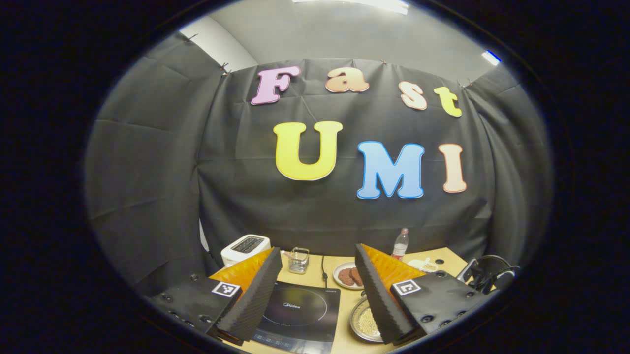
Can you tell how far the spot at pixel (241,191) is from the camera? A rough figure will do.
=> approx. 79 centimeters
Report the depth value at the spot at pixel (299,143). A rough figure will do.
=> approx. 76 centimeters
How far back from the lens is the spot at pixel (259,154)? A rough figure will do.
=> approx. 76 centimeters
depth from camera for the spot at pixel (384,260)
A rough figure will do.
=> approx. 11 centimeters
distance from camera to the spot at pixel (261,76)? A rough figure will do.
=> approx. 80 centimeters
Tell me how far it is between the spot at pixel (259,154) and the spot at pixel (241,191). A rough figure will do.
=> approx. 25 centimeters
